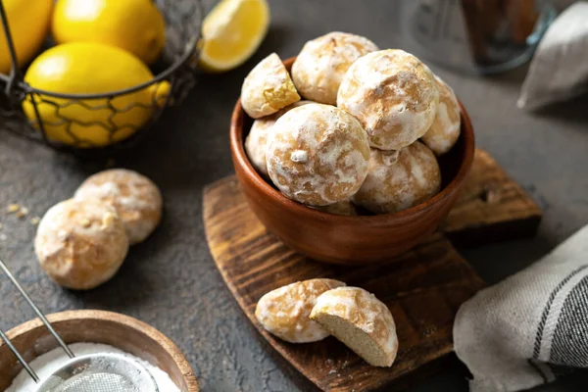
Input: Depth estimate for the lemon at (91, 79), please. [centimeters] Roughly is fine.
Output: 63 cm
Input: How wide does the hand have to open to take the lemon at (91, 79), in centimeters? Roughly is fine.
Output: 6 cm
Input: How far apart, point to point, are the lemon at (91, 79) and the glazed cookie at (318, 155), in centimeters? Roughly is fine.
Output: 18 cm
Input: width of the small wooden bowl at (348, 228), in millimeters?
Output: 114 mm
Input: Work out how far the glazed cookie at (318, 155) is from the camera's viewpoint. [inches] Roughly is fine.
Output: 20 in
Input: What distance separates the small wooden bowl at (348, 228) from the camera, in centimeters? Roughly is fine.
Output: 54 cm
